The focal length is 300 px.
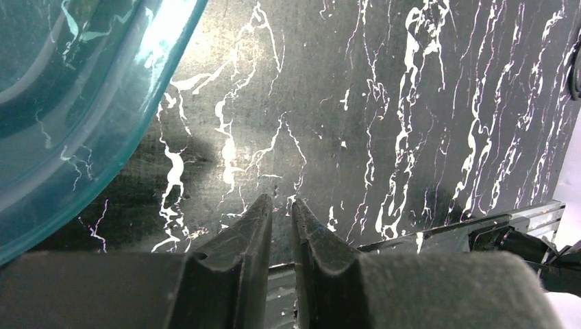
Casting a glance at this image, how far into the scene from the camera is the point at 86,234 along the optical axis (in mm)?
154

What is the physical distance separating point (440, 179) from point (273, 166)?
0.736 feet

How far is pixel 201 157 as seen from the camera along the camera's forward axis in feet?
0.583

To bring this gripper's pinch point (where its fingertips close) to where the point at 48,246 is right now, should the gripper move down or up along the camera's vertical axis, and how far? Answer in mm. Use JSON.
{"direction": "down", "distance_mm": 22}

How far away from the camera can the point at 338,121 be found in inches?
9.07

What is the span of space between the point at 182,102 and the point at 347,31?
0.428 feet

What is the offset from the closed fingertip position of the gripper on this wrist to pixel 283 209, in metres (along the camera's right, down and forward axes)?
(0.001, 0.013, 0.071)

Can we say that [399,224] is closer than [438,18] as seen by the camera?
No

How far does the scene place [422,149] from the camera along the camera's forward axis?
0.983ft

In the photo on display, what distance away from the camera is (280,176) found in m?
0.212

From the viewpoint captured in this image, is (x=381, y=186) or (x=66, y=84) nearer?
(x=66, y=84)

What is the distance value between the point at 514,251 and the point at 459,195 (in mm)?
170

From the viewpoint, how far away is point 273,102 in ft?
0.642

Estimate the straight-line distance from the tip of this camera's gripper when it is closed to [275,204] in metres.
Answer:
0.067

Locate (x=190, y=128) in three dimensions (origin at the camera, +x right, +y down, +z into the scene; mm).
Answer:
(-55, -22, 170)

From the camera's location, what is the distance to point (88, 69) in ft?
0.452

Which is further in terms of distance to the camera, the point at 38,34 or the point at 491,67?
the point at 491,67

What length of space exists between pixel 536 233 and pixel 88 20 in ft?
2.456

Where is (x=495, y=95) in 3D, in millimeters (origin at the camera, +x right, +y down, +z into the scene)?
(257, -88, 358)

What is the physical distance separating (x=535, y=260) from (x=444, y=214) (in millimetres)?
187

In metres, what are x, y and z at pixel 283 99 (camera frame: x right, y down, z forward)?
(-0.001, -0.045, 0.199)

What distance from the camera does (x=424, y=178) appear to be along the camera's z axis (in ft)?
1.030

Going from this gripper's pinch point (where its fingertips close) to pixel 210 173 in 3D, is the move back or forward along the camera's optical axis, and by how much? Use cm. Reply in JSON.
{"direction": "forward", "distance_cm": 3.4}

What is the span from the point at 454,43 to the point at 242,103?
23.6 cm

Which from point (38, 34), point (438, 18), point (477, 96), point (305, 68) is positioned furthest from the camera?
point (477, 96)

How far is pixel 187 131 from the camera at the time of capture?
170 millimetres

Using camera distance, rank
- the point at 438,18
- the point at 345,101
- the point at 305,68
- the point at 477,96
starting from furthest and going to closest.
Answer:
1. the point at 477,96
2. the point at 438,18
3. the point at 345,101
4. the point at 305,68
